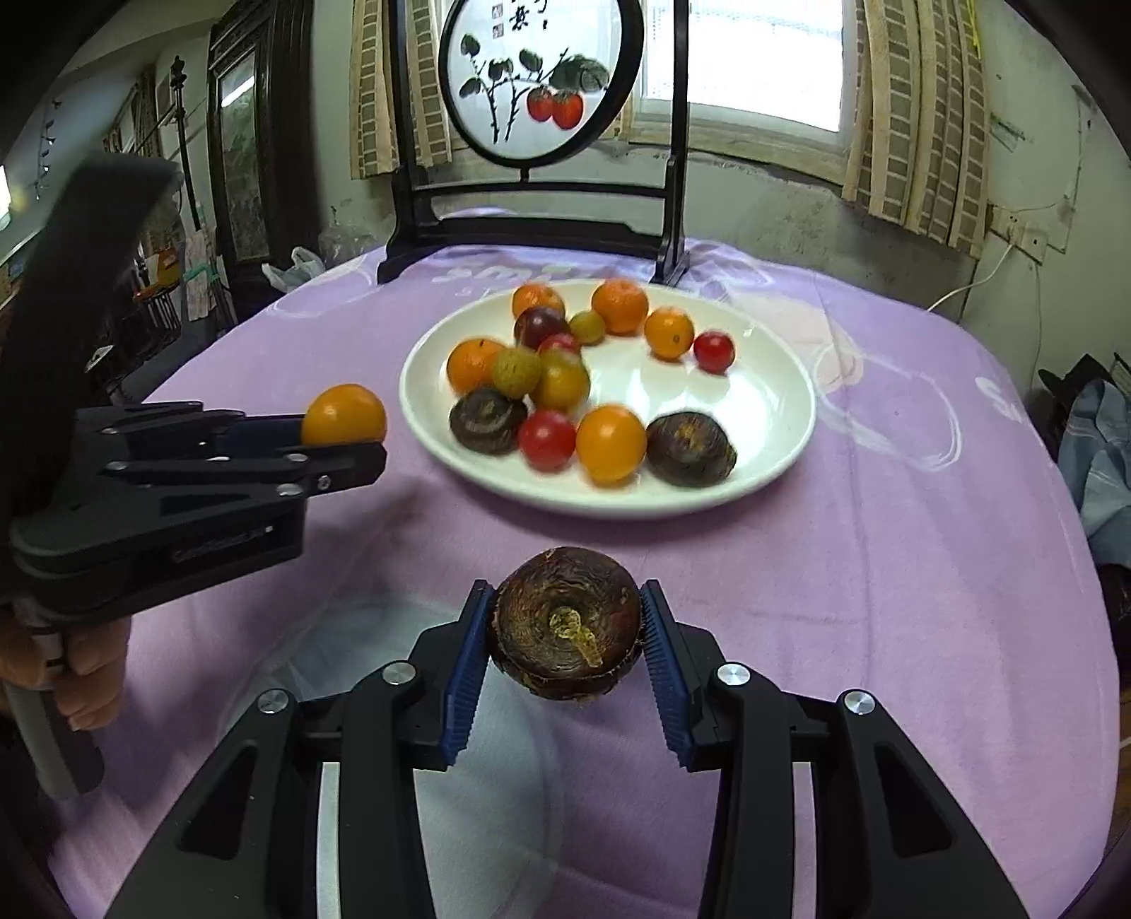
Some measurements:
[request] Suppose a light puff of air blows the red tomato at (548,438) slightly toward the camera's right. Do the red tomato at (548,438) and the orange fruit at (347,413) end up closer together or further apart?
[A] further apart [B] closer together
[reply] A
[request] Shifting the orange fruit at (347,413) which way, left or right in the camera view, would widen the horizontal gap between it and the red tomato at (548,438)?
[A] left [B] right
[reply] A
